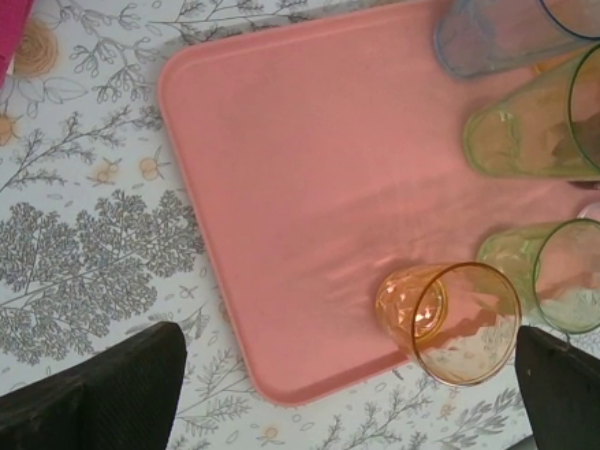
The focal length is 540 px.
Is it the surface at (45, 197) or the surface at (470, 231) that's farther from the camera? the surface at (470, 231)
Given the surface at (63, 378) and the surface at (413, 32), return the one closer to the camera. the surface at (63, 378)
Less than 20 centimeters from the camera: is that where the surface at (301, 67) is? Reply YES or NO. NO
Let me know the depth of the surface at (589, 15). Report lengths in cm. 31 centimeters
Roughly how far is the surface at (413, 32) from the surface at (589, 15) in the actual scene? Report lengths in cm. 14 centimeters
What's the camera depth reading for the surface at (310, 266)? Report lengths in cm. 41 centimeters
